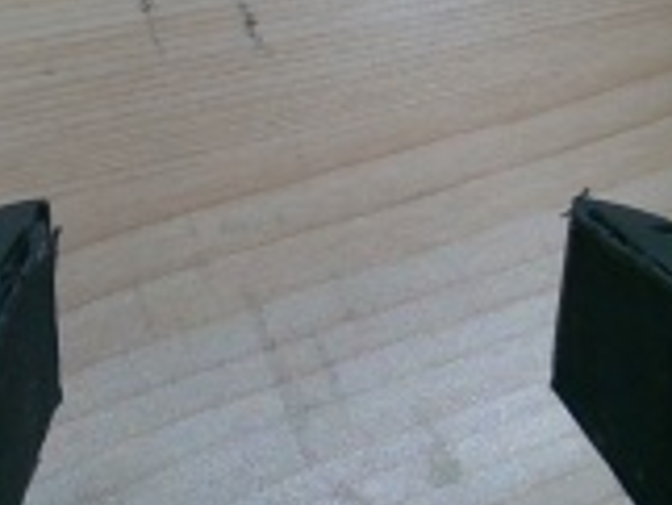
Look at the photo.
Question: Of the two, the spot at pixel <377, 440> and the spot at pixel <419, 85>, which is closest to the camera?
Answer: spot at pixel <377, 440>

Question: Who's closer to the camera, the spot at pixel <544, 461> or the spot at pixel <160, 73>?
Answer: spot at pixel <544, 461>

Question: What depth does the camera see the spot at pixel <336, 315> at (cm)? Number only.
Answer: 16.8

Question: What is the depth value of the spot at pixel <432, 310> (cm)? Number only.
Answer: 17.2

Question: Estimate the camera's range to the spot at pixel <144, 273>. Use cm. Number only.
Answer: 16.6

Question: need distance the spot at pixel <144, 273> to the spot at pixel <419, 85>
Use cm. Number only.
Answer: 7.4

